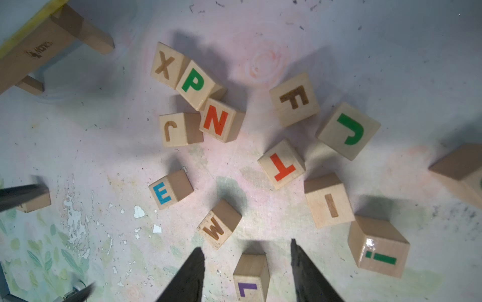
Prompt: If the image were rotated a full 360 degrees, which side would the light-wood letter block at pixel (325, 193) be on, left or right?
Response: right

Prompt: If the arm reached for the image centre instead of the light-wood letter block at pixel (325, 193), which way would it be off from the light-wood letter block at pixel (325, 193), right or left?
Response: left

